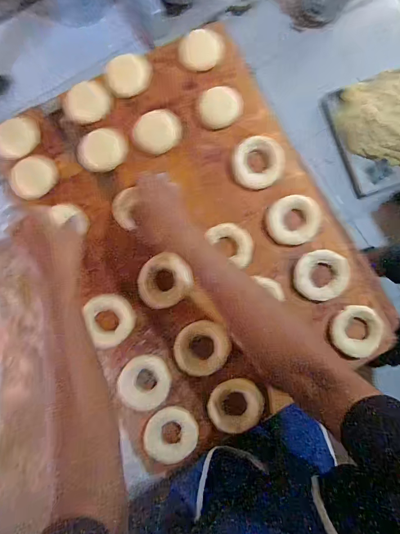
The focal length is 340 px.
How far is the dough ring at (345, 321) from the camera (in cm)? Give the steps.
Edges: (329, 332), (384, 332)
True size ≈ 8.5 cm
Size in the image = 384 − 329 = 55 px
Depth = focal length × true size / size in the image = 340 × 8.5 / 55 = 52.5 cm
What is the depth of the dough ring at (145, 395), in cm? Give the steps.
Edges: (143, 354), (143, 411)
True size ≈ 8.4 cm
Size in the image = 411 − 354 = 57 px
Depth = focal length × true size / size in the image = 340 × 8.4 / 57 = 50.1 cm
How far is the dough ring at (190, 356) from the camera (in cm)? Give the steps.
Edges: (173, 348), (231, 348)
True size ≈ 8.7 cm
Size in the image = 231 − 173 = 58 px
Depth = focal length × true size / size in the image = 340 × 8.7 / 58 = 51.0 cm
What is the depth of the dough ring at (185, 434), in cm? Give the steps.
Edges: (170, 406), (170, 464)
True size ≈ 8.5 cm
Size in the image = 464 − 406 = 58 px
Depth = focal length × true size / size in the image = 340 × 8.5 / 58 = 49.8 cm
